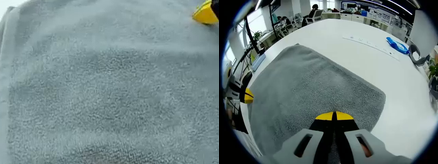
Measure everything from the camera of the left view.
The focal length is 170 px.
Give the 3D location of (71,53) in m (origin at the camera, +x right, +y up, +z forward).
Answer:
(-0.039, 0.030, 0.173)

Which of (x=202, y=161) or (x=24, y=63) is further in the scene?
(x=24, y=63)

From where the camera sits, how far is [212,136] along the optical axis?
0.128m

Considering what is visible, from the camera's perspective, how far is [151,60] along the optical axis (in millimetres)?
174

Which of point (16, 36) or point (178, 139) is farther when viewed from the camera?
point (16, 36)

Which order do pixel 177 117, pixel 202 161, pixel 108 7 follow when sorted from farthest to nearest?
pixel 108 7 → pixel 177 117 → pixel 202 161

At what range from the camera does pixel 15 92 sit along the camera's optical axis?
15.1 cm

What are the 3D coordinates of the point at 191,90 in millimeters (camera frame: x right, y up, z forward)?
(81, -7, 157)

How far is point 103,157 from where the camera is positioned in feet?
0.385

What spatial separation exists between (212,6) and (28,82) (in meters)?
0.245

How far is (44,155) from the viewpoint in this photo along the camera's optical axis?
11.9cm

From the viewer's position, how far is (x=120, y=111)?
140mm

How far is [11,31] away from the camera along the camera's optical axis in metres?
0.199

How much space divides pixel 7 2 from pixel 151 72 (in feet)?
0.972

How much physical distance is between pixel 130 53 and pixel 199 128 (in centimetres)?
10.1

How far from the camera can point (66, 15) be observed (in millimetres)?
211

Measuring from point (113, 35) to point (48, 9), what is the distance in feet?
0.363

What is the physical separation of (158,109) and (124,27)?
0.108 metres

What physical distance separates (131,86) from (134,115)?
0.096 feet

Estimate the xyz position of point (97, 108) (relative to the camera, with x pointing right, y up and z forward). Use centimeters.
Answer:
(-1.0, -2.2, 14.1)

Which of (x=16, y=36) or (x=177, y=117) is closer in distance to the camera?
(x=177, y=117)

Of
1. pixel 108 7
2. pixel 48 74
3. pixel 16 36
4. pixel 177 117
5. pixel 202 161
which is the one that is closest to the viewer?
pixel 202 161

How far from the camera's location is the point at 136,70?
165 mm
